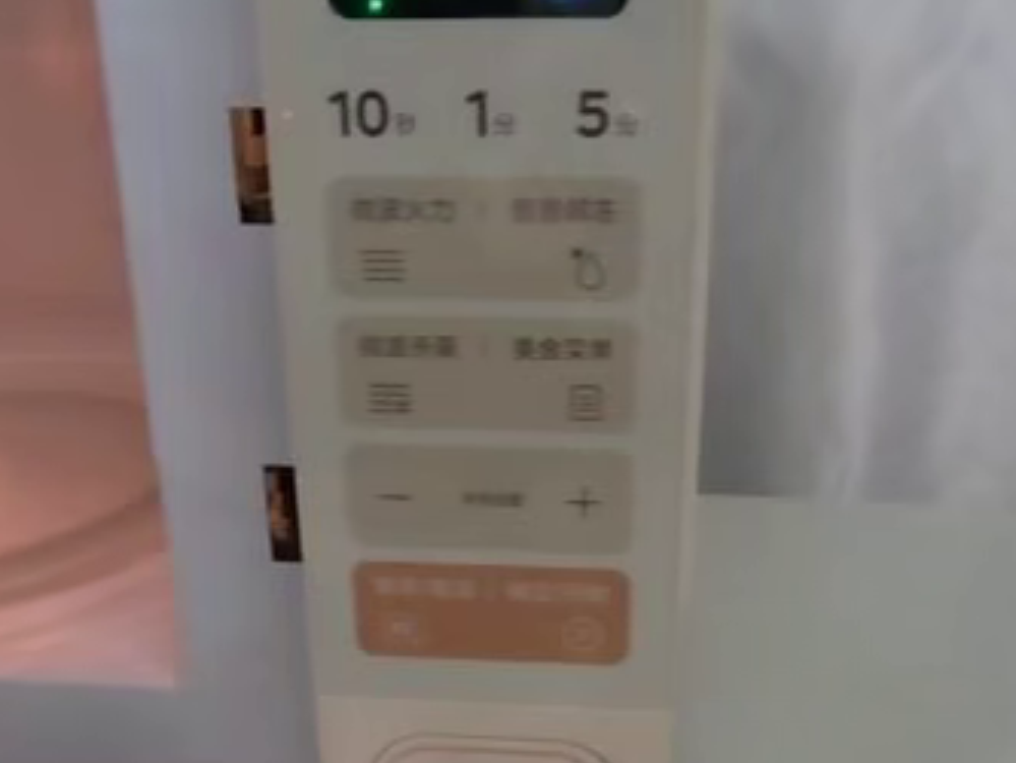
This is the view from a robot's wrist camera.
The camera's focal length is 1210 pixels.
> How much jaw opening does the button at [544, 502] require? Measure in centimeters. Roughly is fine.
approx. 2 cm
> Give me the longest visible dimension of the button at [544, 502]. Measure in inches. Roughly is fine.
approx. 2 in
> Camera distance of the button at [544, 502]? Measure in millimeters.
approx. 244 mm
